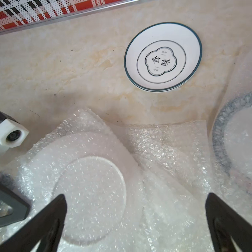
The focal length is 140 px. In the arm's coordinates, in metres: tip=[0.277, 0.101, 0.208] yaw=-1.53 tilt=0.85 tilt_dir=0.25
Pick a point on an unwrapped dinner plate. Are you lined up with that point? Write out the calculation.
Unwrapped dinner plate: at (162, 57)
Where the gripper would land if it went straight down: (156, 190)
Gap right in the image ~ 0.033 m
Gap up in the image ~ 0.284 m
Image right, in the arm's axes = (cos(yaw), sin(yaw)) = (cos(-1.53), sin(-1.53)) = (0.041, -0.999)
Image up, in the arm's axes = (-sin(yaw), cos(yaw)) = (0.999, 0.041)
Move = gap right * image right + gap up * image up = 0.033 * (0.041, -0.999) + 0.284 * (0.999, 0.041) = (0.285, -0.021) m
Goal = tip + move = (0.277, 0.101) + (0.285, -0.021) = (0.562, 0.080) m
Length of the move = sqrt(0.285**2 + (-0.021)**2) = 0.286 m
Lined up (within 0.02 m)? 0.286 >= 0.02, so no
